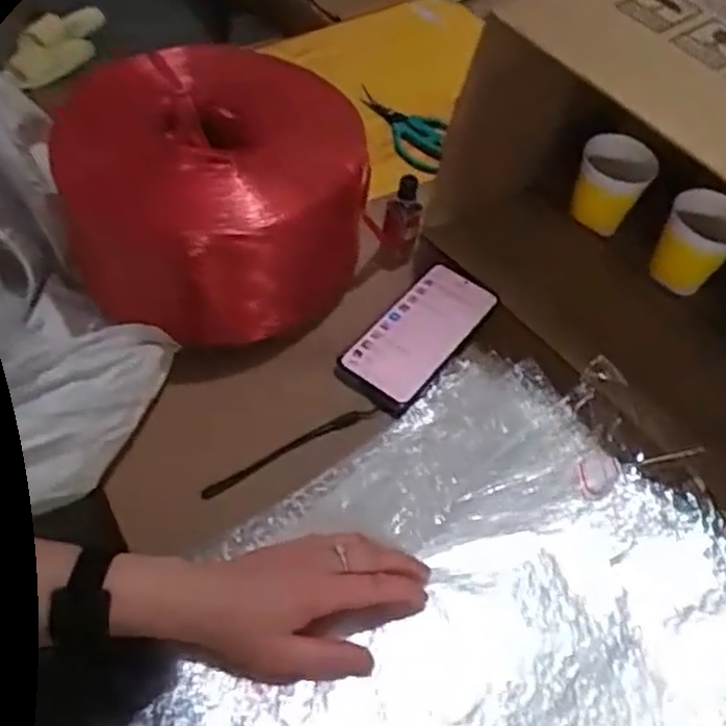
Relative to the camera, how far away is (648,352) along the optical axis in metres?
0.808

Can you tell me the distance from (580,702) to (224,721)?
0.781 feet

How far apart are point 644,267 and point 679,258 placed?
0.146ft

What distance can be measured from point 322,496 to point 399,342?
166mm

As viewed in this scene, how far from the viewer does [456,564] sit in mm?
568

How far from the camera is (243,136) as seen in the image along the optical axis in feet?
2.162

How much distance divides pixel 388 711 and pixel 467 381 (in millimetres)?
254

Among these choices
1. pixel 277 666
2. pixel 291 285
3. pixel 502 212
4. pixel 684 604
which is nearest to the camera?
pixel 277 666

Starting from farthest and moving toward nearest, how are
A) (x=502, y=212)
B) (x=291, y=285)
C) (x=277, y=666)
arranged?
(x=502, y=212), (x=291, y=285), (x=277, y=666)

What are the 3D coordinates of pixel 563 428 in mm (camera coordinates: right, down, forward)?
(162, 53, 623)

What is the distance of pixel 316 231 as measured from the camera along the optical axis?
1.996 feet

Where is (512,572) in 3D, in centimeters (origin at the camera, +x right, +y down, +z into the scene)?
(11.0, 15.4, 56.6)

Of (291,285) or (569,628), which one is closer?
(569,628)

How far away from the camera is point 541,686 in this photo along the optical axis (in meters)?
0.524

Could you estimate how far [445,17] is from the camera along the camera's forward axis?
1.068 metres

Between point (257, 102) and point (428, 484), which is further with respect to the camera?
point (257, 102)

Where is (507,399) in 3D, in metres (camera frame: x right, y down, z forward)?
(0.117, 0.030, 0.622)

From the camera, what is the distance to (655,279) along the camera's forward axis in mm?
762

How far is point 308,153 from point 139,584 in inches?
14.40

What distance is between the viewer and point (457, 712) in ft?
1.670

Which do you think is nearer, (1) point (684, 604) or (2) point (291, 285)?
(1) point (684, 604)

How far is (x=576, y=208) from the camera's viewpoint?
2.477 feet

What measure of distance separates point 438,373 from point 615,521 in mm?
183
